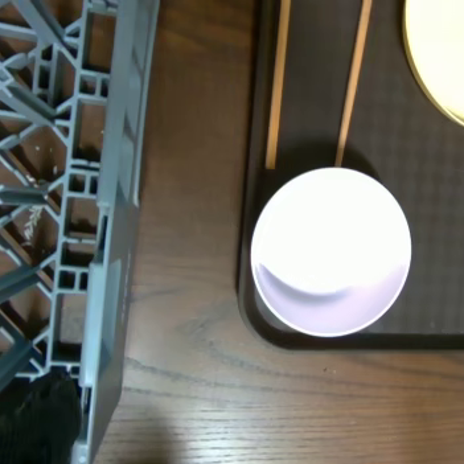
**If this photo were flipped vertically, would the thin wooden chopstick at <361, 28> appear on the right or left side of the gripper?**
right

**Which sideways direction, left or right, would not bring the gripper nearer to the thin wooden chopstick at <361, 28> as the camera sees it?**
left

